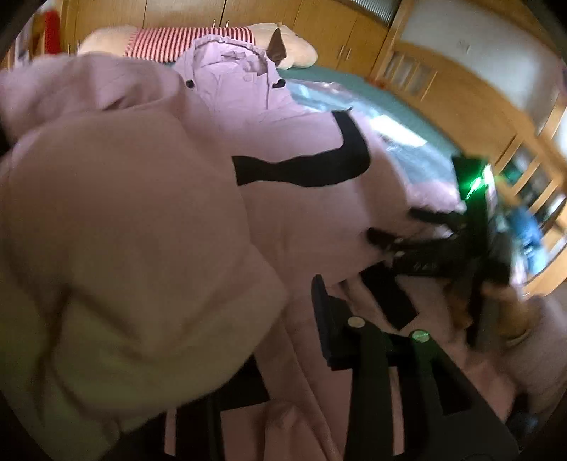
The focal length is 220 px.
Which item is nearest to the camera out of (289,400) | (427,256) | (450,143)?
(289,400)

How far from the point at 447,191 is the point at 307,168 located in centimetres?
38.1

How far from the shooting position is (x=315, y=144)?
0.777ft

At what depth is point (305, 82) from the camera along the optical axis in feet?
2.032

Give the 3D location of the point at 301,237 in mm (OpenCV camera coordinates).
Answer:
(16, 10, 200)

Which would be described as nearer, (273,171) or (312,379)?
(312,379)

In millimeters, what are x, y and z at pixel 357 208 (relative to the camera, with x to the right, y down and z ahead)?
(80, -20, 225)

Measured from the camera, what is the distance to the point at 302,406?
0.114m

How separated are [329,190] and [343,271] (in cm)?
8.4

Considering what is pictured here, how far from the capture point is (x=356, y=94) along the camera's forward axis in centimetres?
67.6

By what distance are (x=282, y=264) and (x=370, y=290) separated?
0.289ft

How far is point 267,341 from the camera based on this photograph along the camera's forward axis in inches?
5.73

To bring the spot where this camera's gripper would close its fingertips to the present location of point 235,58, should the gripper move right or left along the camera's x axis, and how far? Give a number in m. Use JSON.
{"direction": "left", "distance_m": 0.124}

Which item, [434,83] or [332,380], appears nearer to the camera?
[332,380]

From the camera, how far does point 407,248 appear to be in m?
0.173

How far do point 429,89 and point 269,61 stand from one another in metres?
1.178

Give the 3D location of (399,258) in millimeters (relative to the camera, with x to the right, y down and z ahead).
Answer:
(106, 29, 178)

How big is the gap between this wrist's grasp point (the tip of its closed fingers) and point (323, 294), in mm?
40

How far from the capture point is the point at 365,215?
22.5cm

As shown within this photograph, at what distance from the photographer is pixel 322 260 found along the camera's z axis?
0.649 ft

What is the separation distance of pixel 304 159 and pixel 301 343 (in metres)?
0.178

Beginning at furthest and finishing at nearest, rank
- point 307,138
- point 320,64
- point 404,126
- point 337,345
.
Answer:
1. point 320,64
2. point 404,126
3. point 307,138
4. point 337,345

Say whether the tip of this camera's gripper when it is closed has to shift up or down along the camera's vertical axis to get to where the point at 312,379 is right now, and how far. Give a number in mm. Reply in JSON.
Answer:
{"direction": "down", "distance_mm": 78}

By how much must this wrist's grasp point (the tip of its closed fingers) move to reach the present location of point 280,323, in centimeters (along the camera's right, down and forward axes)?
(-0.2, 4.0, 2.7)

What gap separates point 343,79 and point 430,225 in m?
1.031

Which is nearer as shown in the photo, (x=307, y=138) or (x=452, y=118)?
(x=307, y=138)

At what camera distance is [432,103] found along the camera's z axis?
91.3 centimetres
